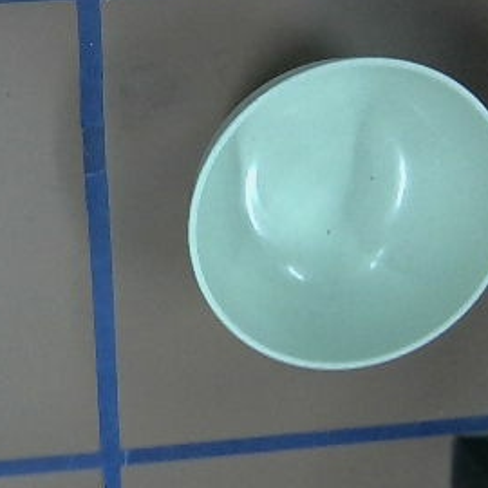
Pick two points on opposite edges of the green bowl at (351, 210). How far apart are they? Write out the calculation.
Real size ≈ 13.1 cm
Edges: (351, 60), (351, 367)
Apparent size = 367 - 60 = 307 px
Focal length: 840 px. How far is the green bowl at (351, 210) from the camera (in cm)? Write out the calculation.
Depth = focal length · real size / apparent size = 840 · 13.1 / 307 = 35.8 cm
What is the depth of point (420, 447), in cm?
44.6
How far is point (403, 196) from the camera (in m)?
0.385
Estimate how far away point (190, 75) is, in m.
0.371
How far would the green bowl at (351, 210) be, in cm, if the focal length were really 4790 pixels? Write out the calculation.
Depth = focal length · real size / apparent size = 4790 · 13.1 / 307 = 204.4 cm
